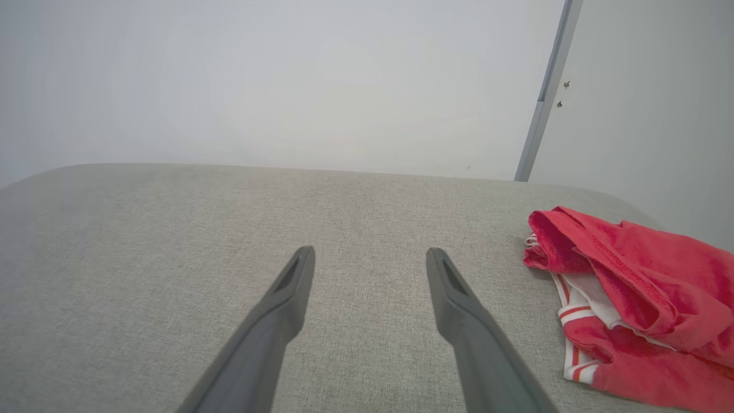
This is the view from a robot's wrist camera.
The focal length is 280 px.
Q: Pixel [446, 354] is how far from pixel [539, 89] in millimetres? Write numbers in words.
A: Five hundred forty-three millimetres
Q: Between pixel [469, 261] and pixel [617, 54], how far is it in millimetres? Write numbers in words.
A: Five hundred ninety-five millimetres
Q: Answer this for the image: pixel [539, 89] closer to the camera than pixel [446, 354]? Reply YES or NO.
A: NO
